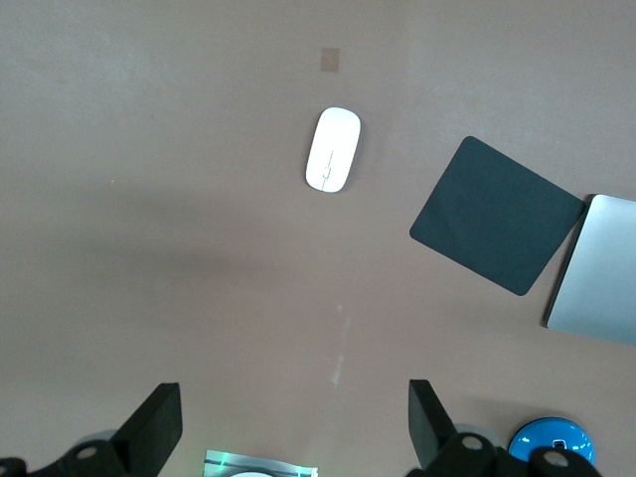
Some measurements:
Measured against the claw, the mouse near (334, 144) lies right.
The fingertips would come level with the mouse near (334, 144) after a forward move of 15 in.
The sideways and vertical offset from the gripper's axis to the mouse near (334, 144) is 1 in to the right and 6 in up.
